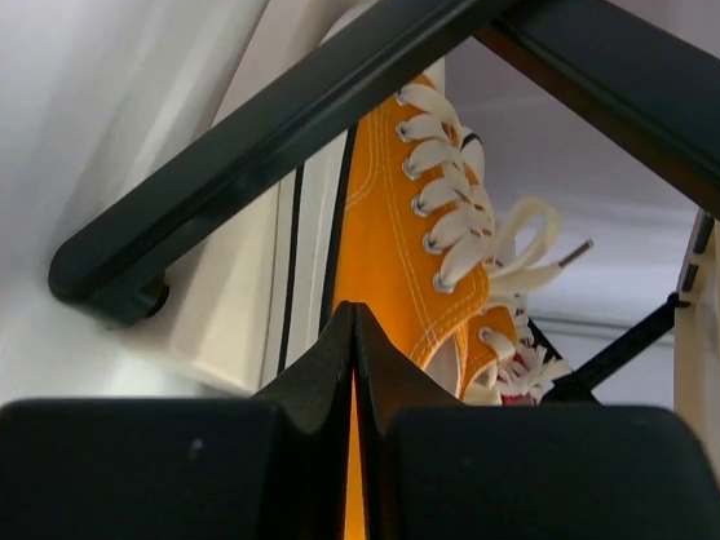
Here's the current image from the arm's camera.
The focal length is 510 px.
pixel (x=129, y=433) depth value: 3.4cm
pixel (x=612, y=71) depth value: 12.1cm
pixel (x=122, y=302) depth value: 14.8cm
pixel (x=38, y=226) depth value: 14.5cm
